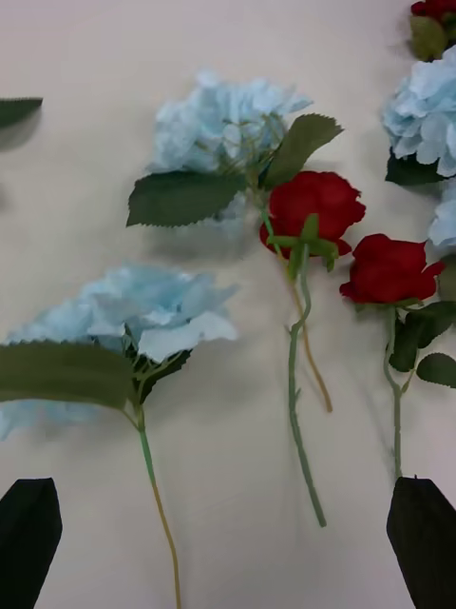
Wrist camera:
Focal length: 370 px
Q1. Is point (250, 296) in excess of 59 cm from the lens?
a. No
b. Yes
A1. a

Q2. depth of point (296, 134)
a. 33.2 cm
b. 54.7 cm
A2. a

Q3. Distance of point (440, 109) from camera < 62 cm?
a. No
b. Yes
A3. b

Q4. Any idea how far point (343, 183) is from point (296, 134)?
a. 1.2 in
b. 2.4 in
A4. b

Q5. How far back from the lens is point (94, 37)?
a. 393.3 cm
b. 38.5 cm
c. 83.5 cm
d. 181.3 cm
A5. b

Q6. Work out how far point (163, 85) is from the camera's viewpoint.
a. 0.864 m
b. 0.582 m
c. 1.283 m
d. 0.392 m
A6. d

